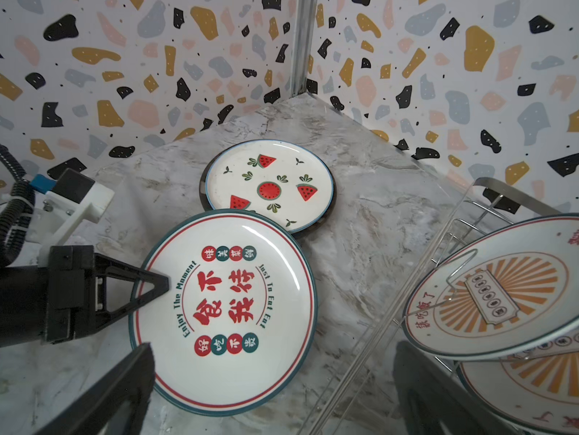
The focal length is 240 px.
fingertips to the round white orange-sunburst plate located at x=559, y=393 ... 22 centimetres right, 11 centimetres down, 4 centimetres forward
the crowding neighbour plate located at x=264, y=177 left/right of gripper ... left
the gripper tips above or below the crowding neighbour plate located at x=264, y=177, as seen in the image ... below
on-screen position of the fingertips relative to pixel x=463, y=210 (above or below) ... below
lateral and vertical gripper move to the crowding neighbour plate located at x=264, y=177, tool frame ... 1 centimetre left, 5 centimetres down
